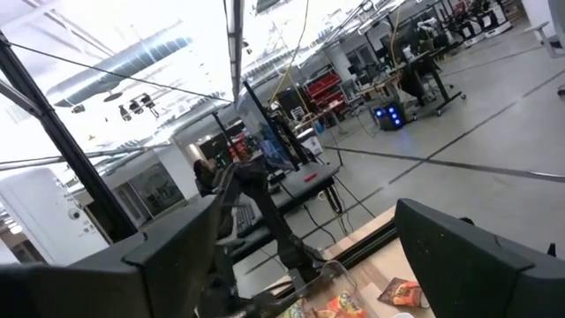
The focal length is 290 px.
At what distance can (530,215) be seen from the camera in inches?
73.03

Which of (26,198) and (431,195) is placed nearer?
(431,195)

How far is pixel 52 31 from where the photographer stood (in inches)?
110.72

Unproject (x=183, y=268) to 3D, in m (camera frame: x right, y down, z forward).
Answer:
(-0.027, 0.029, 0.077)

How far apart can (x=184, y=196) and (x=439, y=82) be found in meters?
4.612

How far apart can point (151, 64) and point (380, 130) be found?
4.156m

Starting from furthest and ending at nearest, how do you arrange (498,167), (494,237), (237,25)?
(237,25), (498,167), (494,237)

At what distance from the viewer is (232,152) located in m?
5.023

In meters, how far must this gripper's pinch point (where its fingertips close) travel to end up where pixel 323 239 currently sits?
2.922

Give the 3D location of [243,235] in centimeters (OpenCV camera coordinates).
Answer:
(-19.2, 36.7, 139.9)

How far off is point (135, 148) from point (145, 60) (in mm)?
1699

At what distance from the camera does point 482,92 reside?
172.84 inches

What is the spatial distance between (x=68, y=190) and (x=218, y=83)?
8.815 feet

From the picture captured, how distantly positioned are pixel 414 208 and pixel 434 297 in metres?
0.027

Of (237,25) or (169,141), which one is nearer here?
(237,25)

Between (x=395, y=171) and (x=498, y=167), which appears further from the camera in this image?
(x=395, y=171)

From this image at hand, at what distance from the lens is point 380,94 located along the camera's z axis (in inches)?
219.30

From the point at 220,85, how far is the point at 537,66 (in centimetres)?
485.2

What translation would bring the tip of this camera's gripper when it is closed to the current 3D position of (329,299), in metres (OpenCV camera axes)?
(0.120, 0.370, 0.687)

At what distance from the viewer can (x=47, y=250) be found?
3.232 m

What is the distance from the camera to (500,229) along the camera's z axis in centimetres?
187.4

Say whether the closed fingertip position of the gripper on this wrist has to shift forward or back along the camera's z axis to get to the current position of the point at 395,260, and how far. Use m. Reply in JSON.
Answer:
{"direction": "forward", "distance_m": 0.694}

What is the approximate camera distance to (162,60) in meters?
3.636

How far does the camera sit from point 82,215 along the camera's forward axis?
3.548 metres

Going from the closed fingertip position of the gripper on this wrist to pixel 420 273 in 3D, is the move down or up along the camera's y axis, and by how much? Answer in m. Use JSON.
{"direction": "down", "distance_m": 0.018}

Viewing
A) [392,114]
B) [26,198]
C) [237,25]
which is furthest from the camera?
[392,114]

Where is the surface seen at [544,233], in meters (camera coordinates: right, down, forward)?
(1.540, 0.433, 1.677)
